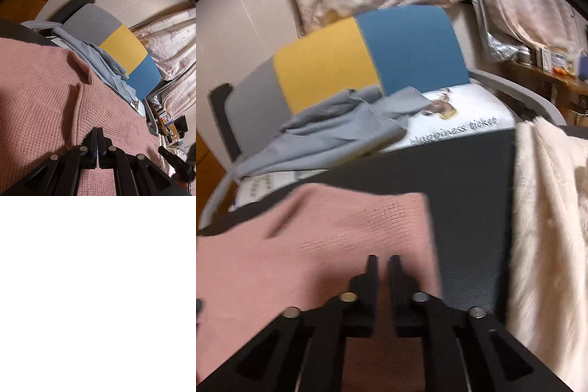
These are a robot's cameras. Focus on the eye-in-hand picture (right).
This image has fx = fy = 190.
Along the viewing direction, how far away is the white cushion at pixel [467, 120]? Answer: 47.2 cm
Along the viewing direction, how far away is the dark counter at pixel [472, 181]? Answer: 19.5 cm
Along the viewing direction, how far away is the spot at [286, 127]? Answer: 65.3 cm
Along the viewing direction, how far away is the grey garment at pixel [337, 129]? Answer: 55.5 cm
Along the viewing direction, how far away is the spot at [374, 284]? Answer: 8.7 cm
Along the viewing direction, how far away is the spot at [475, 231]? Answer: 15.2 cm
